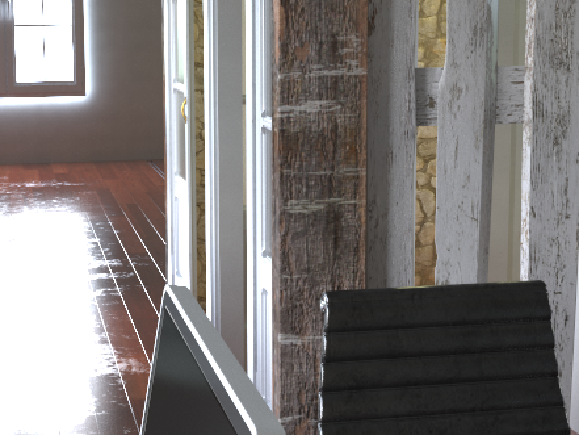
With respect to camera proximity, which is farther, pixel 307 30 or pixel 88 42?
pixel 88 42

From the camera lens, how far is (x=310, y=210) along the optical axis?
2.31 metres

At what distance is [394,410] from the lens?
2074 mm

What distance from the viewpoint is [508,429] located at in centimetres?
212

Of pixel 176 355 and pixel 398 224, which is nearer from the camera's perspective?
pixel 176 355

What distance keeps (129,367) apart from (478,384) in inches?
121

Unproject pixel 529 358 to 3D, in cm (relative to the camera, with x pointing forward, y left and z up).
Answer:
(214, -43, -25)

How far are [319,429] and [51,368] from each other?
10.3 ft

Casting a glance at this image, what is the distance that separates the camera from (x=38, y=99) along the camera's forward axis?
460 inches

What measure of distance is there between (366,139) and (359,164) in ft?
0.22

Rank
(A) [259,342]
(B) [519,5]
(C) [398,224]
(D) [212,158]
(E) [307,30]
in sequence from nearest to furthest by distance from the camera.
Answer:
(E) [307,30]
(C) [398,224]
(A) [259,342]
(D) [212,158]
(B) [519,5]

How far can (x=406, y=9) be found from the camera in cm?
233

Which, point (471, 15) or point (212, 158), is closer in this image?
point (471, 15)

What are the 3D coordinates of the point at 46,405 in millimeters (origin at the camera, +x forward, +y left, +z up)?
(4511, 951, -735)

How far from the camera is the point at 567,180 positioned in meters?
2.49

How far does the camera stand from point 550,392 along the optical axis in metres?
2.15

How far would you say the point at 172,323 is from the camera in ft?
3.96

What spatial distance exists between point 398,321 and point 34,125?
10108 mm

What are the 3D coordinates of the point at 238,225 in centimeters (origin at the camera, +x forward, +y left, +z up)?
(464, 21, -3)

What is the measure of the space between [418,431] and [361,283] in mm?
386

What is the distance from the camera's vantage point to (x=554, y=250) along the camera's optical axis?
8.22 feet

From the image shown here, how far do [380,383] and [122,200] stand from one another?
753cm

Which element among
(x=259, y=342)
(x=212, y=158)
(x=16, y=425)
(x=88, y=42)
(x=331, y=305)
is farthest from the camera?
(x=88, y=42)
